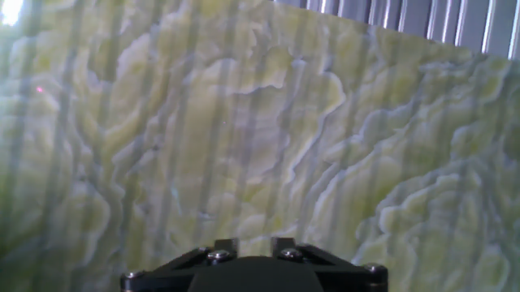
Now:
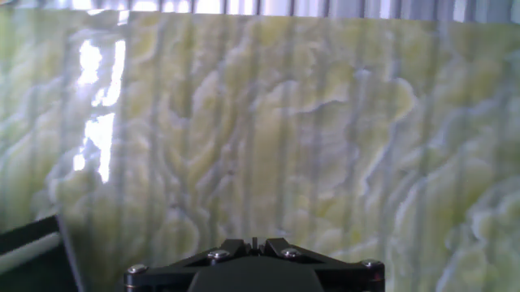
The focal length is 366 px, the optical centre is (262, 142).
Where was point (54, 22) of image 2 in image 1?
out of view
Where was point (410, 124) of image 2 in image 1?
[338, 118]
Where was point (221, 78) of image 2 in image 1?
[154, 43]
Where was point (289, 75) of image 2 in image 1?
[229, 52]
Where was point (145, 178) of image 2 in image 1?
[50, 143]
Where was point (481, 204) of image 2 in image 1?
[388, 200]
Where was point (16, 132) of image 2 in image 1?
out of view
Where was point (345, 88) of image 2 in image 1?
[283, 75]
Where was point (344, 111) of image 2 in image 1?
[279, 98]
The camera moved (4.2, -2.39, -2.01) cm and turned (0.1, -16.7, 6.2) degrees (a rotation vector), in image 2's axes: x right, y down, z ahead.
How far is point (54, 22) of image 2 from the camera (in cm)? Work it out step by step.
Same point in image 1: out of view, so can't triangulate
Depth by eye ≈ 46.1 cm
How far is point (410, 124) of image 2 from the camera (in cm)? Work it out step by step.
Same point in image 1: (338, 118)
Lens distortion: small
Without the rotation = (338, 118) rotated by (-0.1, 16.7, -6.2) degrees = (456, 101)
Shift in x = 456 - 410 = 46 px
Pixels from centre = 456 - 262 = 194 px
Depth = (focal length · move right - pixels from centre · move ahead) / shift = (366 · 4.2 - 194 · (-2.01)) / 46 = (1537.2 - (-389.94)) / 46 = 1927.14 / 46 = 41.9 cm
